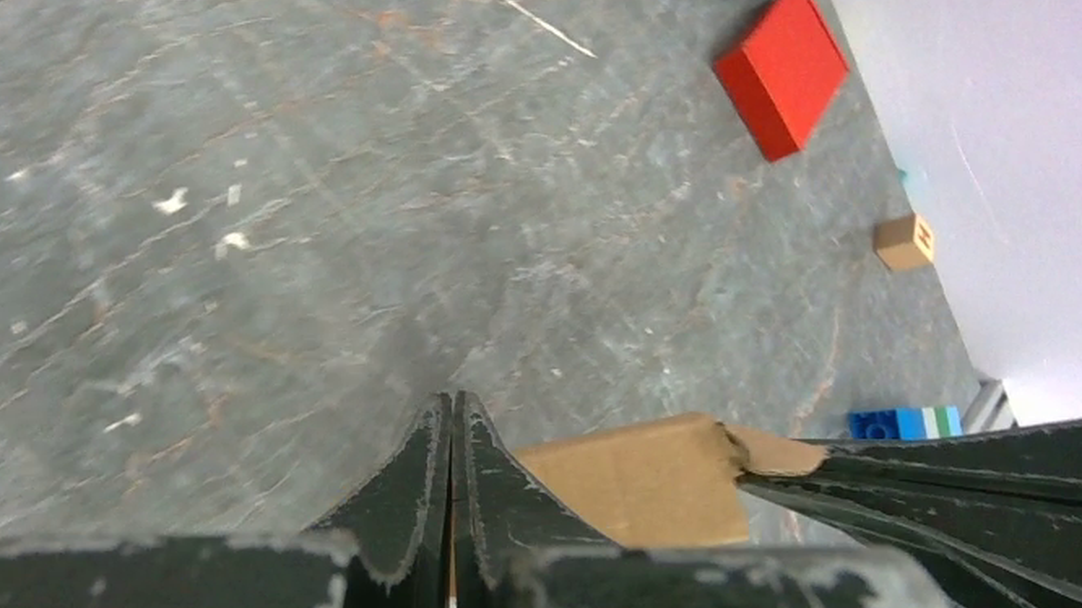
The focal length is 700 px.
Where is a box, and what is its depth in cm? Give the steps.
Position in the image: (782, 72)
Edges: (757, 23), (814, 125)
Size in pixels = sqrt((814 - 757)^2 + (125 - 23)^2) = 117 px
True size ≈ 8.0 cm
Distance = focal length * true size / size in pixels = 700 * 8.0 / 117 = 47.9 cm
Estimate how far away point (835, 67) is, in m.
0.52
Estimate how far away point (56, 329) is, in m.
0.22
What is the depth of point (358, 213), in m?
0.29
